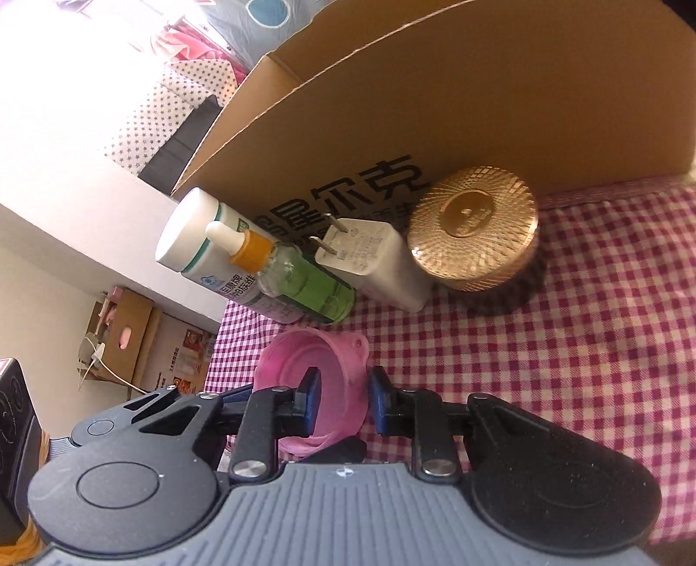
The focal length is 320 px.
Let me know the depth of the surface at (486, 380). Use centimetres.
~12.6 centimetres.
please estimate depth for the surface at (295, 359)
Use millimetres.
~157 millimetres.
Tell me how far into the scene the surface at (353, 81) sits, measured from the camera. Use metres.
~0.100 metres.
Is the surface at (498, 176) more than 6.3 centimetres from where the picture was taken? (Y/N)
Y.
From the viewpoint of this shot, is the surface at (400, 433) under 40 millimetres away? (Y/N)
N.
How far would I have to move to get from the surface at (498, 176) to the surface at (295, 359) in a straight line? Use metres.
~0.124 metres.
